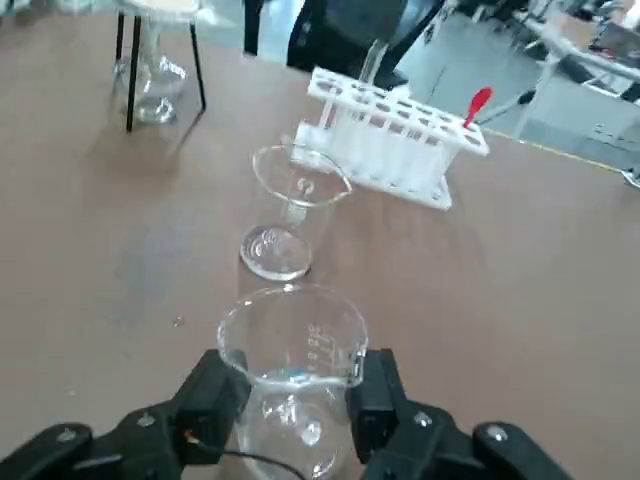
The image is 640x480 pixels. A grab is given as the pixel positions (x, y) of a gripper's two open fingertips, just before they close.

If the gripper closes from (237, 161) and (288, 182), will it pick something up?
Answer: Yes

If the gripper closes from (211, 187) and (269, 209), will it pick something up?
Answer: No

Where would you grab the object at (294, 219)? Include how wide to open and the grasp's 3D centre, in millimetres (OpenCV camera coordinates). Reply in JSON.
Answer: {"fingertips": [[243, 175], [339, 214]], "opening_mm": 89, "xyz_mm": [-27, -42, 333]}

